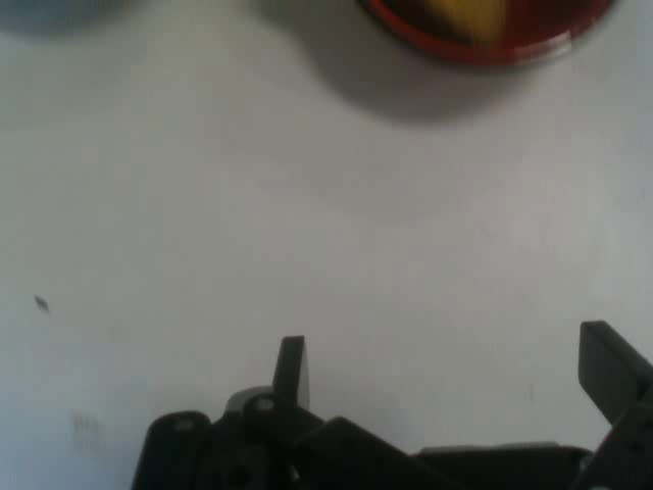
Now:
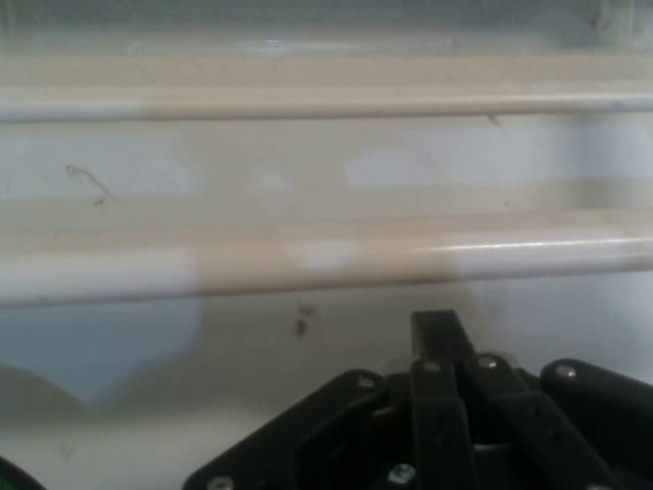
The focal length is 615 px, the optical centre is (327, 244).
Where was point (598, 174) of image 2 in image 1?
out of view
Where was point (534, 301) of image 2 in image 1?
out of view
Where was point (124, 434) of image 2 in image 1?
out of view
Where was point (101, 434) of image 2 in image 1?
out of view
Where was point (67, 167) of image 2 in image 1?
out of view
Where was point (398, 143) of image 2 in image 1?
out of view
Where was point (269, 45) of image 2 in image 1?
out of view
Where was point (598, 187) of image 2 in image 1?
out of view
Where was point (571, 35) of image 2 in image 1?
out of view
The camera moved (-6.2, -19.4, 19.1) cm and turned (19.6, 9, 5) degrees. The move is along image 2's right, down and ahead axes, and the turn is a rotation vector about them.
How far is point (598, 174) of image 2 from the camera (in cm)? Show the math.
Match in image 1: out of view, so can't triangulate
Estimated depth: about 34.1 cm
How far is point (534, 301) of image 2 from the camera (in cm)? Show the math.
Match in image 1: out of view, so can't triangulate
Estimated depth: about 30.1 cm
